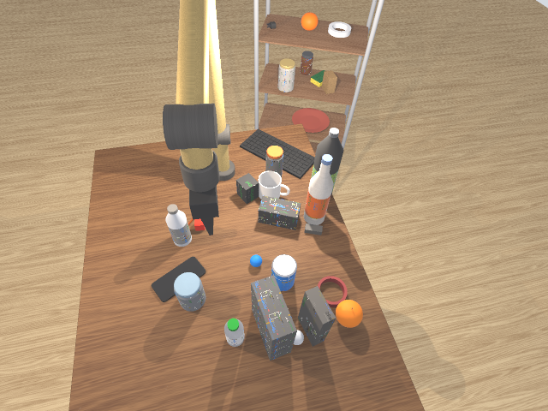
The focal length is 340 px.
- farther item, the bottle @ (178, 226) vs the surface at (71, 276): surface at (71, 276)
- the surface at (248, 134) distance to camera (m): 1.50
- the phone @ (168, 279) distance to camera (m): 1.07
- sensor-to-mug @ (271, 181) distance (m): 1.31
